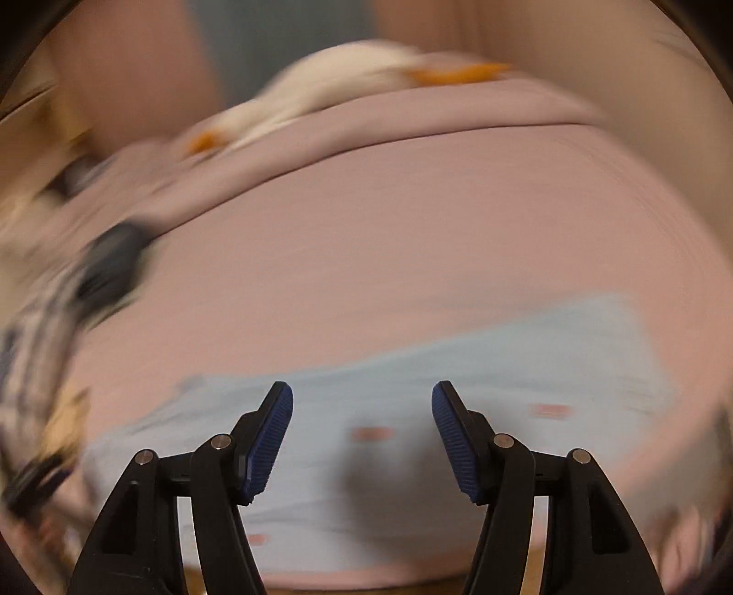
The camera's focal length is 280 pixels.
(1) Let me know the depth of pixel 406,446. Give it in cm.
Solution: 19.9 cm.
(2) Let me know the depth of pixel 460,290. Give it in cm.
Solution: 26.8 cm.
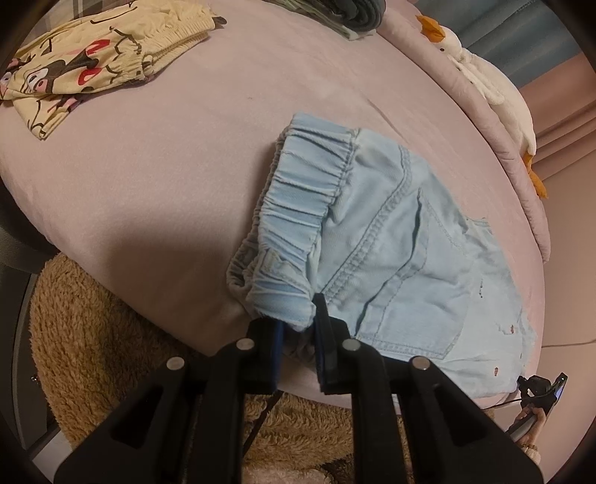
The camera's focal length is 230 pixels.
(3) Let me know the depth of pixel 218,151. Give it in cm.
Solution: 12.1 cm.
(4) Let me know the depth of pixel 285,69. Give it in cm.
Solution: 16.5 cm.
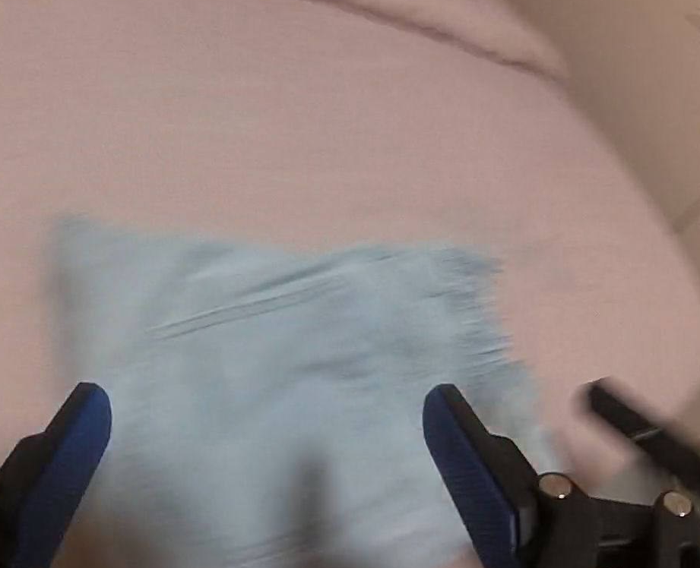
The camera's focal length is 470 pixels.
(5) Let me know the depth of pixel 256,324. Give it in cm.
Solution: 22.8 cm.
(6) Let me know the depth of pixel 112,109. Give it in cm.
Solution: 27.6 cm.
